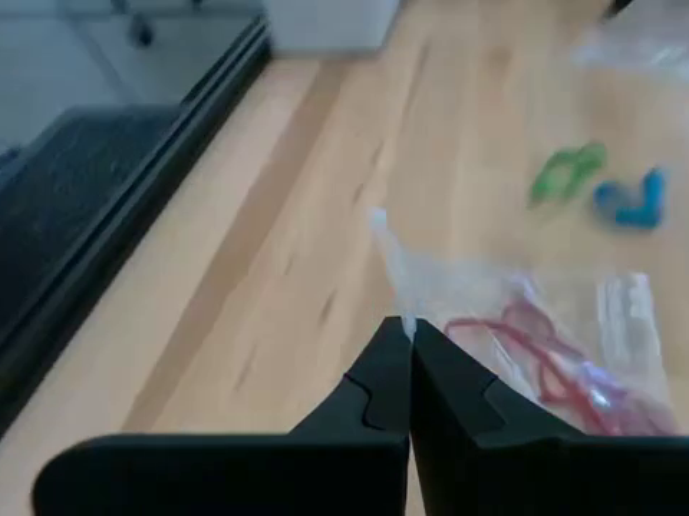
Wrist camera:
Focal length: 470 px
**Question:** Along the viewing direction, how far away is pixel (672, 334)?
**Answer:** 7.9 inches

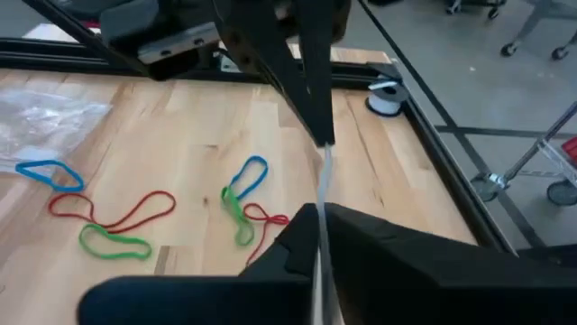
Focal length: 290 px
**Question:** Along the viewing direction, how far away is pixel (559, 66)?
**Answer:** 107.9 inches

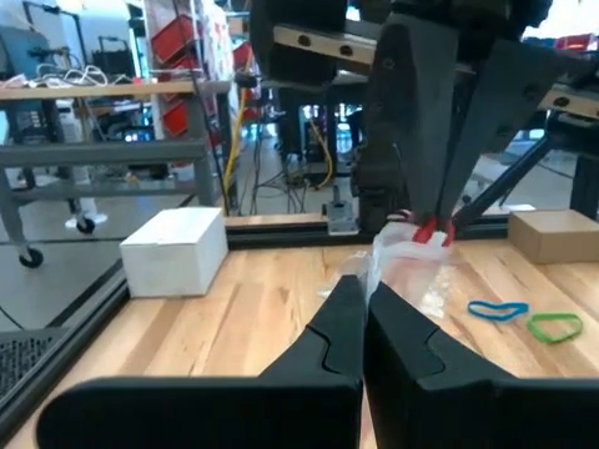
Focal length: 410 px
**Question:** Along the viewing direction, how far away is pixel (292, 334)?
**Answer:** 18.3 inches

